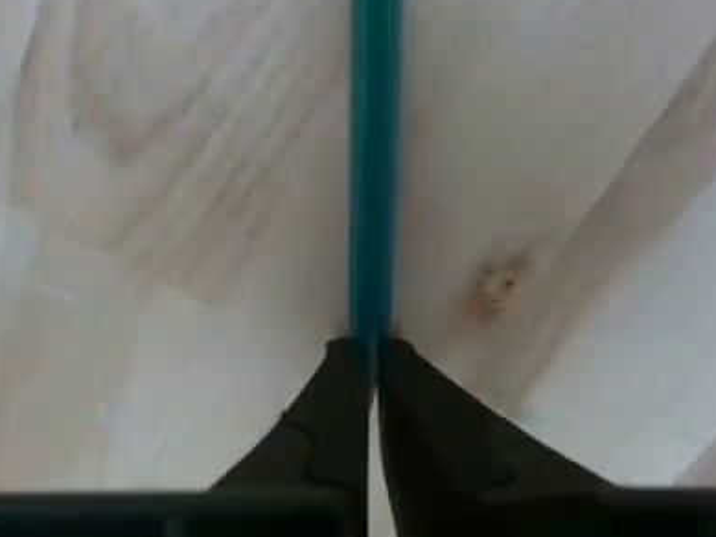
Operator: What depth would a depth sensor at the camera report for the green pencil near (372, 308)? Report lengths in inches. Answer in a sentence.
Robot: The photo places the green pencil near (372, 308) at a depth of 4.5 inches.
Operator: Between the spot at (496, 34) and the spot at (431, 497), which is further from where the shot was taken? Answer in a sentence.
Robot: Between the spot at (431, 497) and the spot at (496, 34), the one lying at greater depth is the spot at (496, 34).
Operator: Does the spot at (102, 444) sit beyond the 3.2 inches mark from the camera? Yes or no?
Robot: Yes
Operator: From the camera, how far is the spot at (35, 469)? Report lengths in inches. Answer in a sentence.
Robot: Relative to the camera, the spot at (35, 469) sits at a depth of 4.9 inches.
